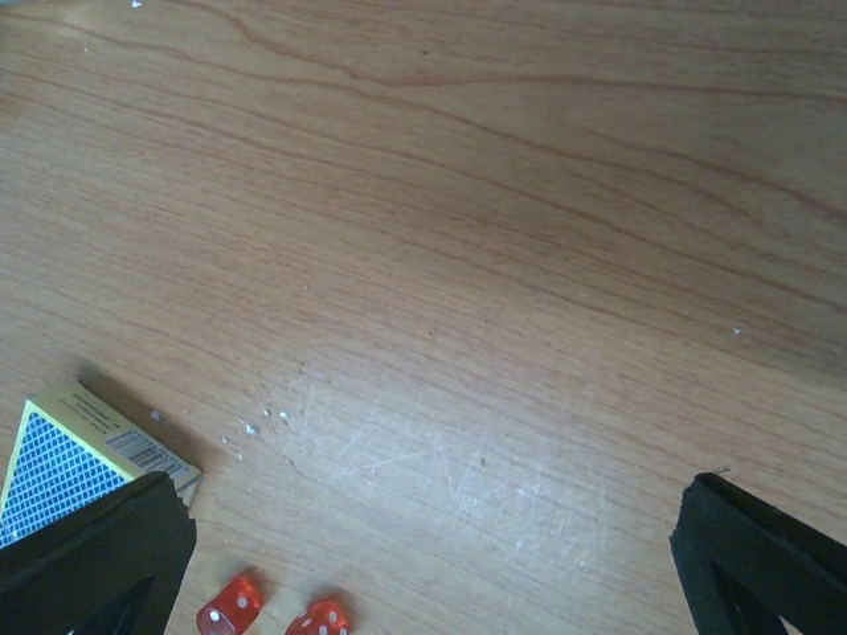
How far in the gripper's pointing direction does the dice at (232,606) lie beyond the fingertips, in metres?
~0.05 metres.
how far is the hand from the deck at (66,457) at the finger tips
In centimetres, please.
~16 centimetres.
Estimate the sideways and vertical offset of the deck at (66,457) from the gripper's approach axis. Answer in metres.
Left: 0.13 metres and down: 0.05 metres.
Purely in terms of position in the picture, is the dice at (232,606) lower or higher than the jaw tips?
Lower.
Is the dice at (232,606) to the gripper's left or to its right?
Left.
